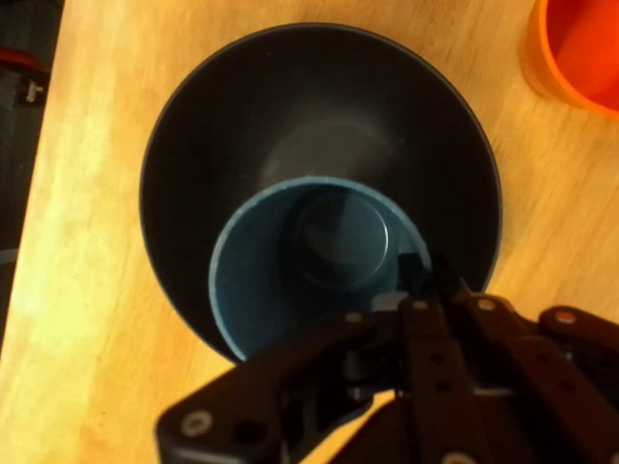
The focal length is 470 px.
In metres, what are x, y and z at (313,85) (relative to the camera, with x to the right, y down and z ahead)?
(0.002, -0.077, 0.247)

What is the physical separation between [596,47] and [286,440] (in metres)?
0.249

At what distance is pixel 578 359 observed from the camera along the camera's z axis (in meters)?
0.108

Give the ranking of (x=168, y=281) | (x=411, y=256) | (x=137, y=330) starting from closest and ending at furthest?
(x=411, y=256) < (x=168, y=281) < (x=137, y=330)

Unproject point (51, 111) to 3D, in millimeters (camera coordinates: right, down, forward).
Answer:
(-162, -76, 309)

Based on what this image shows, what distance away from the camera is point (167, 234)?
24.7cm

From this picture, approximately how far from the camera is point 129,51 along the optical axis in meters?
0.290

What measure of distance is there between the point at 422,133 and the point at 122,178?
190 millimetres

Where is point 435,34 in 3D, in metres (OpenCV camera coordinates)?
(0.068, -0.107, 0.253)

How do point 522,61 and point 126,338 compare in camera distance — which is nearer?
point 522,61

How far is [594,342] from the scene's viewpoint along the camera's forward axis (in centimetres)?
10.6

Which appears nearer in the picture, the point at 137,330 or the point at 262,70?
the point at 262,70

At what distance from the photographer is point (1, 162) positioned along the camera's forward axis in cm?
117.6

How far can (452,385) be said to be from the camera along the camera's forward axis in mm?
87

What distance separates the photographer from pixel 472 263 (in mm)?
219

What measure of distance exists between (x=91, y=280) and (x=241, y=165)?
13.8 centimetres

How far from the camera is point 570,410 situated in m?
0.078

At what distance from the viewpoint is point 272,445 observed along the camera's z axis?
0.087 meters

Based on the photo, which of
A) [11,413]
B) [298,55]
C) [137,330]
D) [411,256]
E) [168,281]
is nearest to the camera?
[411,256]

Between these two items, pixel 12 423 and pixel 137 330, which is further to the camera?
pixel 12 423

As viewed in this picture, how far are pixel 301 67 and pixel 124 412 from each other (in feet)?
0.891

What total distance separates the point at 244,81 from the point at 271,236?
8.2 cm
